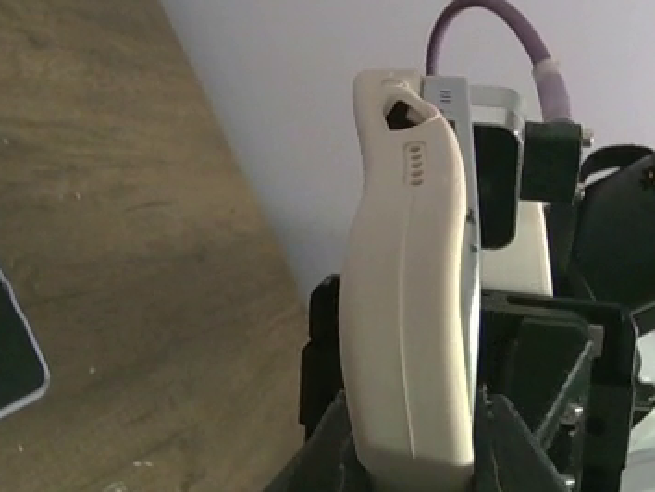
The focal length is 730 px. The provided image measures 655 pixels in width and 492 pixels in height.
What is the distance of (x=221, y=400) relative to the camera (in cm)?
60.7

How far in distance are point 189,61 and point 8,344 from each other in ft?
1.589

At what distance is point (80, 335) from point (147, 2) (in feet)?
1.466

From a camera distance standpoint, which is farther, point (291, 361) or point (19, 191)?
point (291, 361)

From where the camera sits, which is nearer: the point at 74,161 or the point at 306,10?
the point at 74,161

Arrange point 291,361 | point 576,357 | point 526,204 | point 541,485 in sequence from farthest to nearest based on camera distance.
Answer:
point 291,361 > point 526,204 > point 576,357 > point 541,485

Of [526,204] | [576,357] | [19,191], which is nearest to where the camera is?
[576,357]

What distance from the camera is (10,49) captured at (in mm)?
565

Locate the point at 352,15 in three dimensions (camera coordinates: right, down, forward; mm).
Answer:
(29, -267, 822)

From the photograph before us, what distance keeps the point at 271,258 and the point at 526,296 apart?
1.953 ft

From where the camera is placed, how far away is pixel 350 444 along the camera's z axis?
7.9 centimetres

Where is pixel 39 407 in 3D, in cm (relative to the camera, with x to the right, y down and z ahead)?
(-16.4, 9.2, 44.9)

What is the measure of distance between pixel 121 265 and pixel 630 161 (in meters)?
0.392

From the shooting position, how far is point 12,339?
43.7 cm

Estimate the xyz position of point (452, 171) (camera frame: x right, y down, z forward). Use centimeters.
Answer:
(1.4, -0.8, 7.9)

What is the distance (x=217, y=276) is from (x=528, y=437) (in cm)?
61.6

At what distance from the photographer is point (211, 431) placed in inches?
22.72

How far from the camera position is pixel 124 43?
72.2 cm

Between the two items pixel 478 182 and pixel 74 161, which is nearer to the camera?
pixel 478 182

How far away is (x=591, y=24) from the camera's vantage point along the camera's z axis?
74.1cm

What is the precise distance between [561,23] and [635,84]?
4.10 inches

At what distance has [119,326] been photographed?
0.538m

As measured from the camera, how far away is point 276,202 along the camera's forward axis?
874mm
